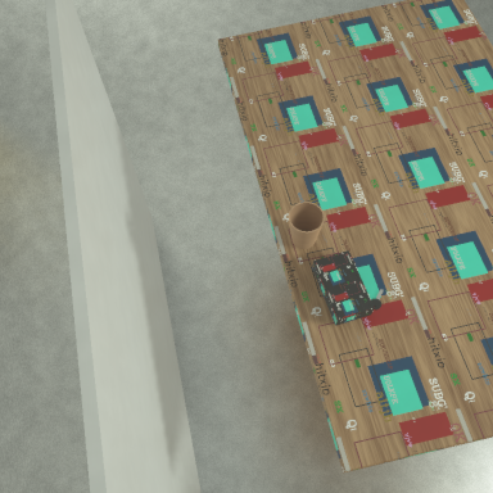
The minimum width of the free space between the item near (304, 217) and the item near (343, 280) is 4.4 cm.
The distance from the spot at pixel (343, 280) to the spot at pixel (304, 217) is 16.4 cm.
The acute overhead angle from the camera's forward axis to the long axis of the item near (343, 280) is 14°.
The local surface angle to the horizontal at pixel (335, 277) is 0°.
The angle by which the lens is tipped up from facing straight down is 27°.
